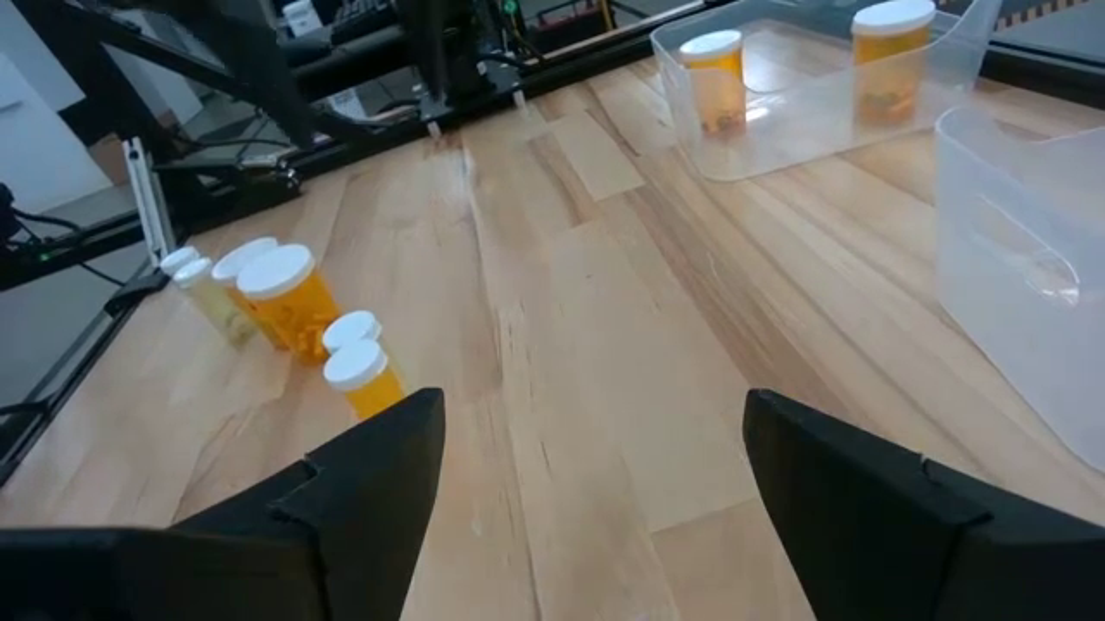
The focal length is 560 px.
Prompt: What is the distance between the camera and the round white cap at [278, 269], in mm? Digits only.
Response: 327

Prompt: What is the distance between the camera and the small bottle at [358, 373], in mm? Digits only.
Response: 238

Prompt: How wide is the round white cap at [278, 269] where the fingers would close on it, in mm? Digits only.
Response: 43

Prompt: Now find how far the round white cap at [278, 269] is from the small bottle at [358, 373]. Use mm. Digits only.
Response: 129

